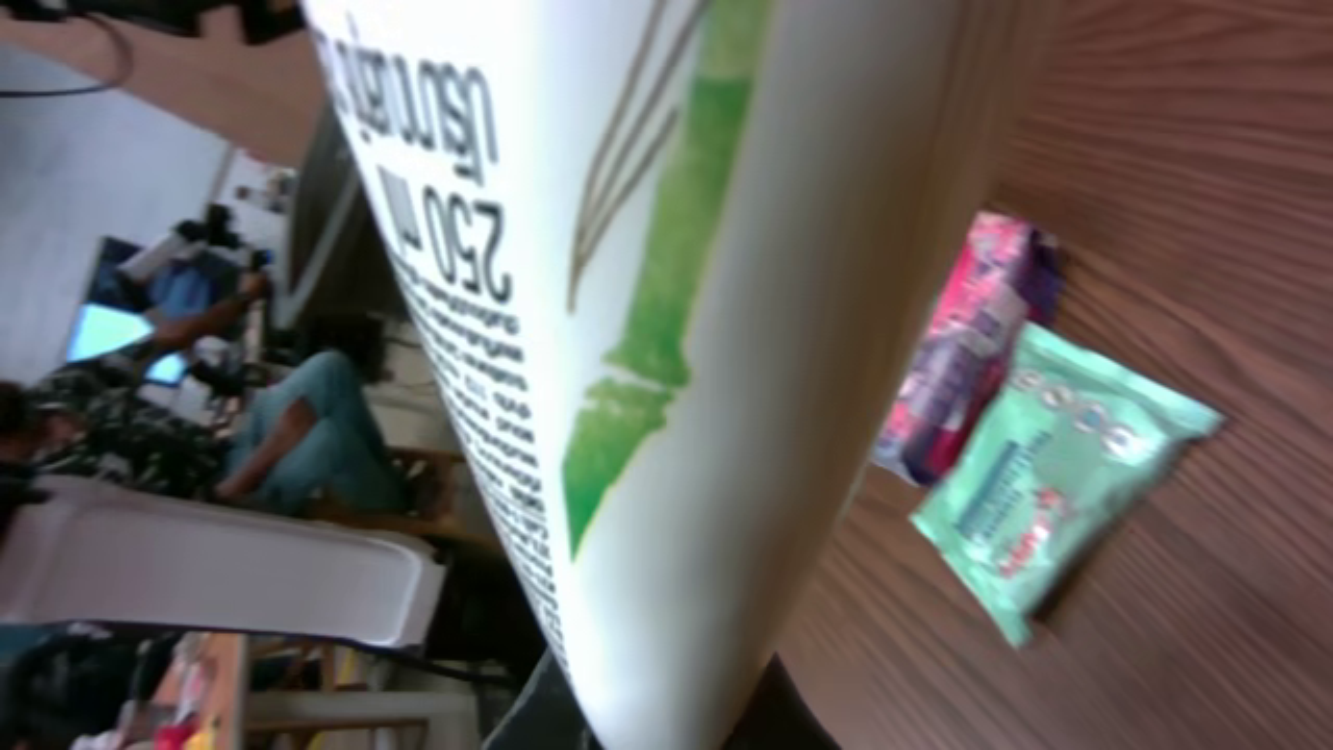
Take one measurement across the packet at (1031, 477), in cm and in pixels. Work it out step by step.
True size: about 11.6 cm
Opposite edges: (953, 565), (1127, 370)
Size in pixels = sqrt((1127 - 953)^2 + (565 - 370)^2) = 261 px
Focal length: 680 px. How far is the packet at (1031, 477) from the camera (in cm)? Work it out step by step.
Distance = focal length * true size / size in pixels = 680 * 11.6 / 261 = 30.2 cm
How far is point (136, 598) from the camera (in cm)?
32.4
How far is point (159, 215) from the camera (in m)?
3.11
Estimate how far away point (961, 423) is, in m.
0.32
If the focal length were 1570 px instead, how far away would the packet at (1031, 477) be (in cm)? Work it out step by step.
Distance = focal length * true size / size in pixels = 1570 * 11.6 / 261 = 69.8 cm
